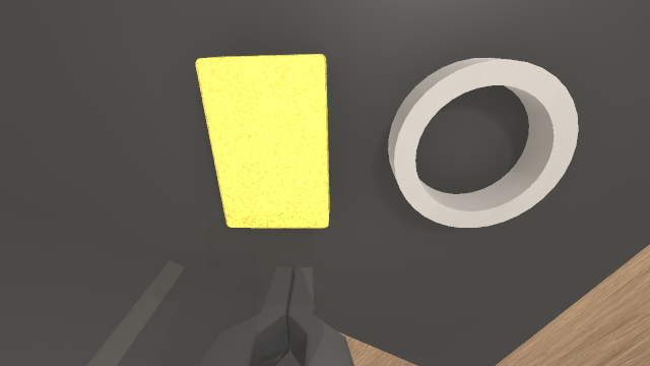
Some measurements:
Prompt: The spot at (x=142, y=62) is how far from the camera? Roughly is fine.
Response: about 182 millimeters

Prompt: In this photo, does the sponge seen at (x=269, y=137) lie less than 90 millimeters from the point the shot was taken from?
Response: no

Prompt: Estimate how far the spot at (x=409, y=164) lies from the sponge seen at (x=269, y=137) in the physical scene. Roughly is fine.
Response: about 83 millimeters

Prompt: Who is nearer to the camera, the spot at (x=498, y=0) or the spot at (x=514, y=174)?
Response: the spot at (x=498, y=0)

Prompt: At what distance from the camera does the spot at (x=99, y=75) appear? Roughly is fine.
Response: about 186 millimeters

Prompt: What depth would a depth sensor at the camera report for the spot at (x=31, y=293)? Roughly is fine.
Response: about 452 millimeters

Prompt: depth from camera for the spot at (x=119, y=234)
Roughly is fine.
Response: about 238 millimeters

